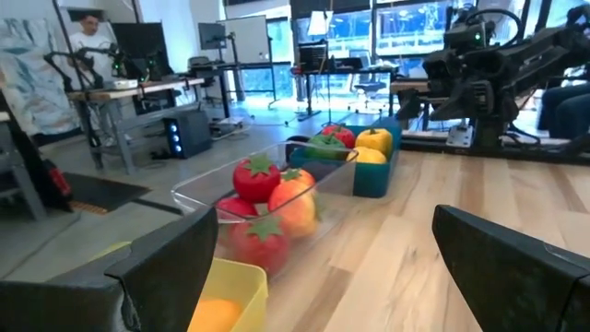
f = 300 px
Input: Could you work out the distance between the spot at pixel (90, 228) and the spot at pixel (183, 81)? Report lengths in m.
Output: About 2.00 m
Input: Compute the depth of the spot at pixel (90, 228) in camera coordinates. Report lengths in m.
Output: About 2.16 m
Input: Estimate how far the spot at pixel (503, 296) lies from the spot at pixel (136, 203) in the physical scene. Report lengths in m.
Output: About 2.79 m
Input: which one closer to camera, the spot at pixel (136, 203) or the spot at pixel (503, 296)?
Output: The spot at pixel (503, 296)
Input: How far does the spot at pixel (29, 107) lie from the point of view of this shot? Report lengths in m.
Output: About 4.15 m
